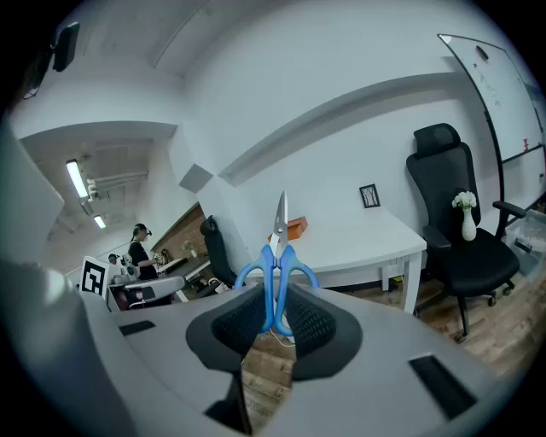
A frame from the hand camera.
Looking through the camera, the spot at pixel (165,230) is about 261.0 cm away.
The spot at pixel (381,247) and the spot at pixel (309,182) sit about 82.1 cm from each other.
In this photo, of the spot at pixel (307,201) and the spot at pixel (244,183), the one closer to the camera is the spot at pixel (307,201).
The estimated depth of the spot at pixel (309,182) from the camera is 111.5 cm.
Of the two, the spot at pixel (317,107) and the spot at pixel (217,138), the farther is the spot at pixel (217,138).
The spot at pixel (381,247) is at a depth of 43.8 cm.
